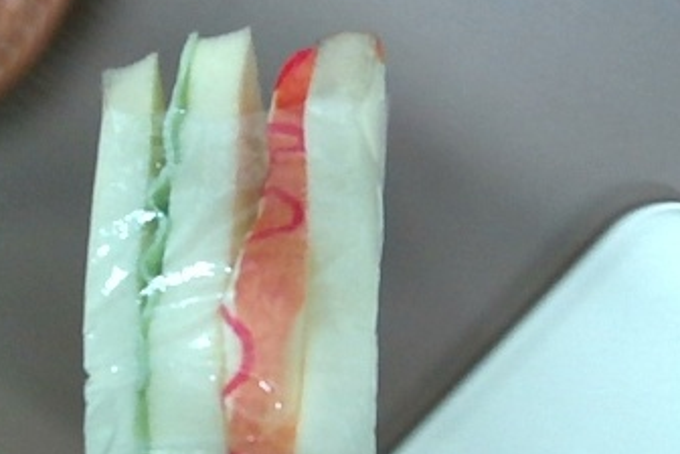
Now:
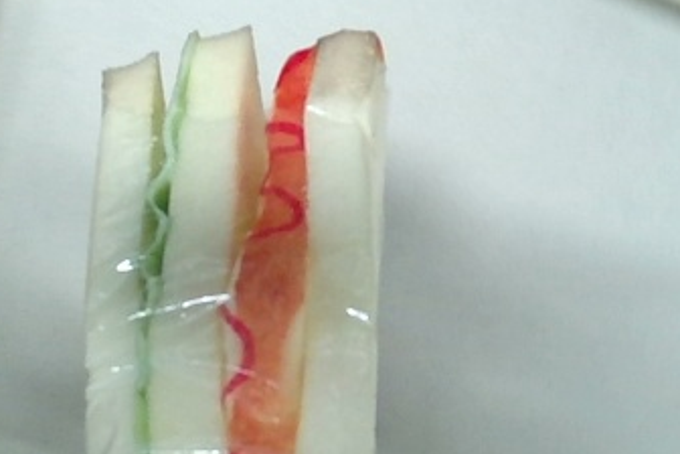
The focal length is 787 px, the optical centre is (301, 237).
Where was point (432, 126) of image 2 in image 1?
out of view
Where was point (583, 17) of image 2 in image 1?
out of view
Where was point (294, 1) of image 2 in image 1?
out of view
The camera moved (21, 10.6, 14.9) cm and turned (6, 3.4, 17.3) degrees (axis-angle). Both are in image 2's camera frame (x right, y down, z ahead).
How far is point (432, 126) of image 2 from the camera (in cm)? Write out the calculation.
In image 1: out of view, so can't triangulate
Depth ~ 26.3 cm
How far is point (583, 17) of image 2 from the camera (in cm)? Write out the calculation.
In image 1: out of view, so can't triangulate
Depth ~ 25.6 cm
